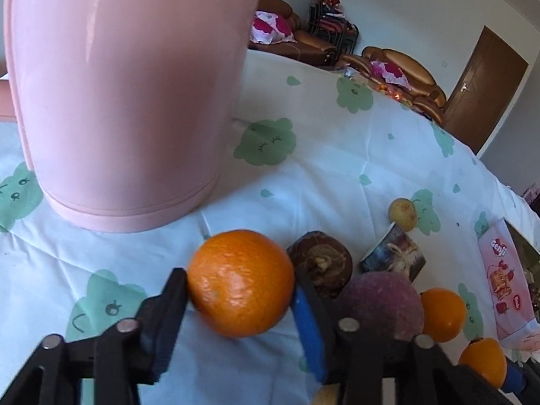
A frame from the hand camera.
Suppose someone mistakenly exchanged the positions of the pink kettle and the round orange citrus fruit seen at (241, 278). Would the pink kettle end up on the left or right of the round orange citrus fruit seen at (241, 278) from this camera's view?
Right
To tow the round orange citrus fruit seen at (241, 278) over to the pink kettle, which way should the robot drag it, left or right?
Left
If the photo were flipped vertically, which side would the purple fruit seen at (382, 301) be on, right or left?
Right
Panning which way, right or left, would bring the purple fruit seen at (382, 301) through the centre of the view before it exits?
Right
